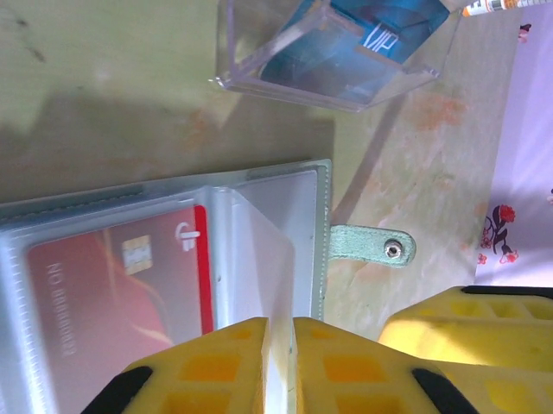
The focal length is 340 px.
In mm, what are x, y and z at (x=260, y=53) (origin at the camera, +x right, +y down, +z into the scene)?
(-6, -55, 121)

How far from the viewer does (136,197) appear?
10.5 centimetres

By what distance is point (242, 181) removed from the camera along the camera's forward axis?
0.442ft

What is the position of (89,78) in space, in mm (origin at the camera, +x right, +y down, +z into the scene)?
(-52, -36, 94)

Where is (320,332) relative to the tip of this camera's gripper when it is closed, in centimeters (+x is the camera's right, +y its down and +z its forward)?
(0.9, 0.0, -1.5)

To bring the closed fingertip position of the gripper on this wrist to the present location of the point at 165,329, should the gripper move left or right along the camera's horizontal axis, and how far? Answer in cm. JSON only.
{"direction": "left", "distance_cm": 3.9}

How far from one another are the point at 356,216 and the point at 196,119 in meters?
0.136

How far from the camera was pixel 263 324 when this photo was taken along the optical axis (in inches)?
3.33

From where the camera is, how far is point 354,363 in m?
0.070

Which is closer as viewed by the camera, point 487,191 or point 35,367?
point 35,367

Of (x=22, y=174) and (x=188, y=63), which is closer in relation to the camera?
(x=22, y=174)

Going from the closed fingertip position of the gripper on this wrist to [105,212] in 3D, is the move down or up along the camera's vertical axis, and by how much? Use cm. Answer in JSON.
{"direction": "up", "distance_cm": 2.8}

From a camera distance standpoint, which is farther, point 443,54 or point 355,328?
point 355,328

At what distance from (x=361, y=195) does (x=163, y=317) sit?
152 mm

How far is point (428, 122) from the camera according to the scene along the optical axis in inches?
11.37

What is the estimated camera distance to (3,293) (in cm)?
8.0

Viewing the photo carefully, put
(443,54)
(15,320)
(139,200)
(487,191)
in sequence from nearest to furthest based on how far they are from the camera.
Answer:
(15,320) → (139,200) → (443,54) → (487,191)

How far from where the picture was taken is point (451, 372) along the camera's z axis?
88mm

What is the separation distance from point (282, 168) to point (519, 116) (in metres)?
0.573

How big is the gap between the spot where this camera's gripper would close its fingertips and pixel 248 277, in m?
0.040

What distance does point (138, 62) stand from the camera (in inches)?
4.07

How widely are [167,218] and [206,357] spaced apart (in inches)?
1.97

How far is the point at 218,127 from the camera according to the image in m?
0.130

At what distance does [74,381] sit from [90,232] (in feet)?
0.142

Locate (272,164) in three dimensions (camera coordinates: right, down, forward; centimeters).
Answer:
(-0.2, -1.9, 15.6)

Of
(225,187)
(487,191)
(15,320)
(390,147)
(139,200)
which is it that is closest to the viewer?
(15,320)

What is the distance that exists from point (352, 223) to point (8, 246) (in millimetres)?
182
